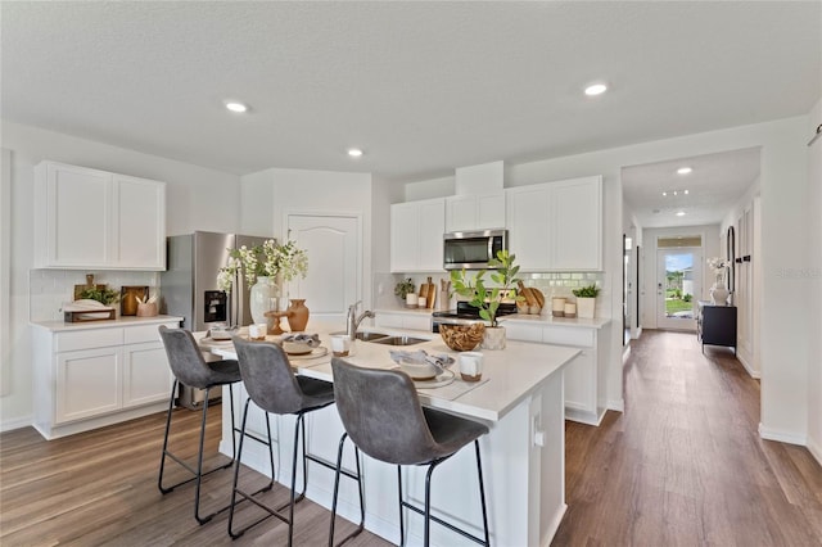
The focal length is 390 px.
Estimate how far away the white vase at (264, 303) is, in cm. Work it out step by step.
Opposite edges: (264, 275), (264, 324)
True span ≈ 31.3 cm
Span in the image = 324 − 275 = 49 px
Distance = focal length × true span / span in the image = 390 × 31.3 / 49 = 249.1 cm
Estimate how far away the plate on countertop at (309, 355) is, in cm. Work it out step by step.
Opposite edges: (287, 356), (328, 351)
True span ≈ 21.7 cm
Span in the image = √((328 − 287)² + (356 − 351)²) = 41 px
Distance = focal length × true span / span in the image = 390 × 21.7 / 41 = 206.4 cm
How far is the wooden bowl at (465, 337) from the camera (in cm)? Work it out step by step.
Opposite edges: (439, 334), (484, 332)
True span ≈ 24.3 cm
Span in the image = √((484 − 439)² + (334 − 332)²) = 45 px
Distance = focal length × true span / span in the image = 390 × 24.3 / 45 = 210.6 cm
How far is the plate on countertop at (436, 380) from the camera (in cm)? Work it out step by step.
Opposite edges: (415, 387), (455, 374)
True span ≈ 16.6 cm
Span in the image = √((455 − 415)² + (387 − 374)²) = 42 px
Distance = focal length × true span / span in the image = 390 × 16.6 / 42 = 154.1 cm
